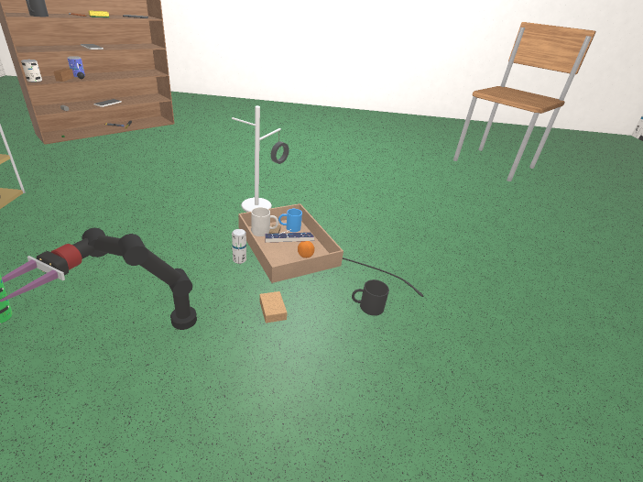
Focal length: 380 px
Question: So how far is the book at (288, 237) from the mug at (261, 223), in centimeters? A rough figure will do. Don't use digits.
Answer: seventeen centimetres

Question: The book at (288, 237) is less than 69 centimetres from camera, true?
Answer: no

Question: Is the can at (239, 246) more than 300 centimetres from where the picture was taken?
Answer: no

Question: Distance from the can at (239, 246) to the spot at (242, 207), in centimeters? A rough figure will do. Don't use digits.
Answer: forty-four centimetres

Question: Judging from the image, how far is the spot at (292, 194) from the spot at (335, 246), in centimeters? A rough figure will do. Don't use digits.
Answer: fifty-eight centimetres

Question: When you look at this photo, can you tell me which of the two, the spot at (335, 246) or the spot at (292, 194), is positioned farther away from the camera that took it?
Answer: the spot at (292, 194)

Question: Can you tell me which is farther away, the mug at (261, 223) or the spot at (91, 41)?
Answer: the spot at (91, 41)

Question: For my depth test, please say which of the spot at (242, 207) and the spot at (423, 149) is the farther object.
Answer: the spot at (423, 149)

